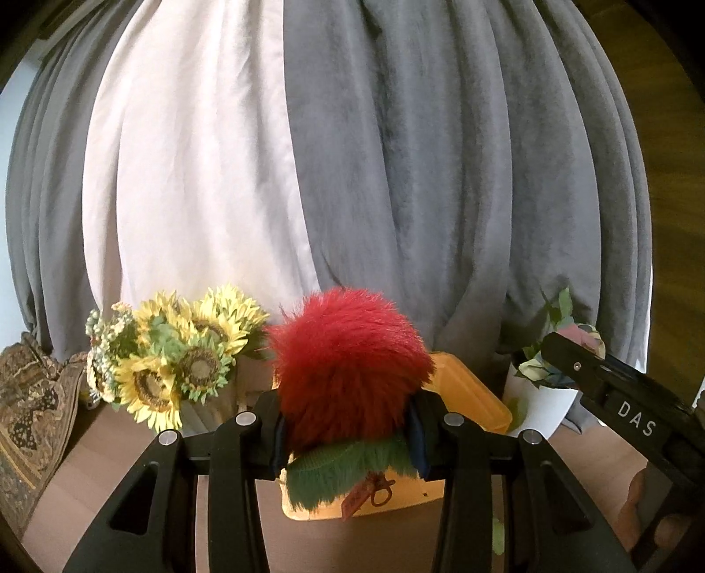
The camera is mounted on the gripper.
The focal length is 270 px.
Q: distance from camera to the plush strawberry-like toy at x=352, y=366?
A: About 8.8 cm
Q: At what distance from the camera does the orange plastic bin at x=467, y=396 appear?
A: About 35.4 cm
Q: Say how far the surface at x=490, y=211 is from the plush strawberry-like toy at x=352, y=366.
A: About 35.0 cm
